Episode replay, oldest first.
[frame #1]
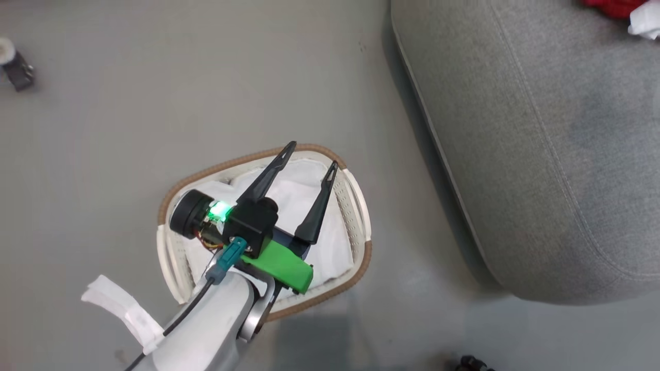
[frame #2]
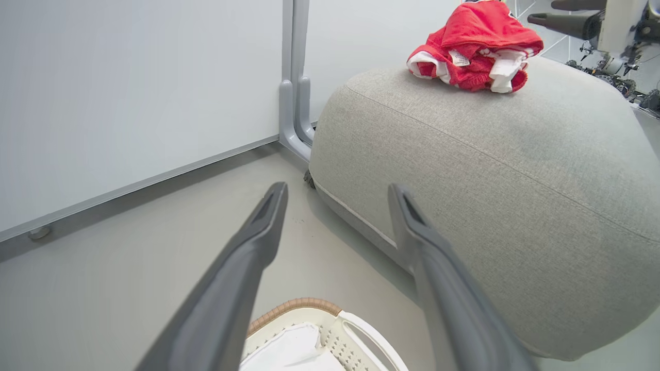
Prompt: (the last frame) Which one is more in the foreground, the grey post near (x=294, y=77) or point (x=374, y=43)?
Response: The grey post near (x=294, y=77)

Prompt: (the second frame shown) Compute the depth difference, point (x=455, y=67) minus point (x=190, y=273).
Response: About -4.4 inches

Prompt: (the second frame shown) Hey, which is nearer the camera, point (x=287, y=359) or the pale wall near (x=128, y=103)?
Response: Point (x=287, y=359)

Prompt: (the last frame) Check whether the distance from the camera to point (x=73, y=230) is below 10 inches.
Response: No

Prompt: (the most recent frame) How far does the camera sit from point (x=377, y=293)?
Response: About 20.8 inches

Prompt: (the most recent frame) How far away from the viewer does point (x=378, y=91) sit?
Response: About 17.1 inches

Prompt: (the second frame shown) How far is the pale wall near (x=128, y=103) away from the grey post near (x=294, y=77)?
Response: About 16.0 inches

